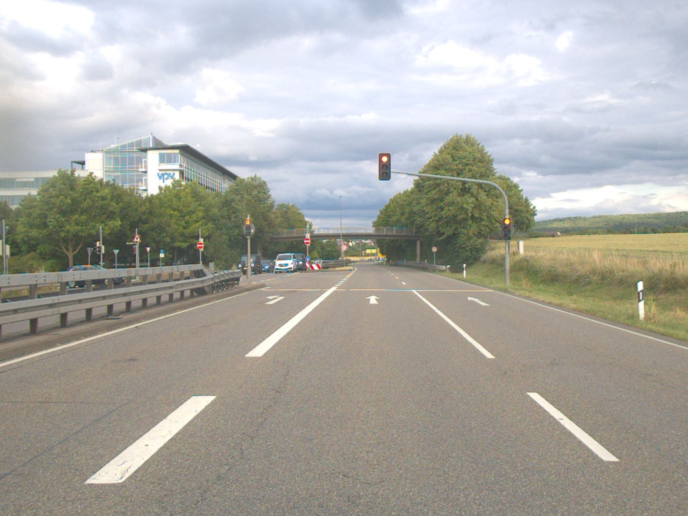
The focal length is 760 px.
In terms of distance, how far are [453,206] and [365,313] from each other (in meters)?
56.2

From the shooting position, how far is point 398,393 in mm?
8424

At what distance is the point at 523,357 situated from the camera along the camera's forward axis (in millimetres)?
11558

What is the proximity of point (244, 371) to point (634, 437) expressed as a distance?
17.3 ft

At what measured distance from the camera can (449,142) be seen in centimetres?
7929

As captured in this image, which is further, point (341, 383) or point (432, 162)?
point (432, 162)

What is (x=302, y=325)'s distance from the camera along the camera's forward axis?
16.6 m

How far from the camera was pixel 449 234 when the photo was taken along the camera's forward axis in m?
76.5

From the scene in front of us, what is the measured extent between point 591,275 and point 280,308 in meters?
18.7

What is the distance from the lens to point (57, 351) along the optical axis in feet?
40.2

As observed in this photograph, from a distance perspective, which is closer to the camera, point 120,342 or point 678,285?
point 120,342

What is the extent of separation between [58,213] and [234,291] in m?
53.5

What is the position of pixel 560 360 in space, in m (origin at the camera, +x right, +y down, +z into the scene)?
(3.26, 1.47, 11.25)

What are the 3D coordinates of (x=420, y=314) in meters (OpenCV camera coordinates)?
(1.97, 1.39, 19.47)

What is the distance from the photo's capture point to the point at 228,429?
6.68 metres

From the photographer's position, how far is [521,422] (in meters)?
6.93

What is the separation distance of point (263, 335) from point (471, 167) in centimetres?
6502

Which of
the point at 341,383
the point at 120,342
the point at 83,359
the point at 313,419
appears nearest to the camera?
the point at 313,419

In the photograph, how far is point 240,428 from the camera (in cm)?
678

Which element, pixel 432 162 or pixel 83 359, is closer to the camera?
pixel 83 359

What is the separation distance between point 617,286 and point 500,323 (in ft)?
50.2

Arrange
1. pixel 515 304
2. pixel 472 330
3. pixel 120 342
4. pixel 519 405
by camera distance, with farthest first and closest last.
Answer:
pixel 515 304
pixel 472 330
pixel 120 342
pixel 519 405

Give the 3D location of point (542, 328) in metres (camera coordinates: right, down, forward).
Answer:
(4.26, 1.45, 16.09)
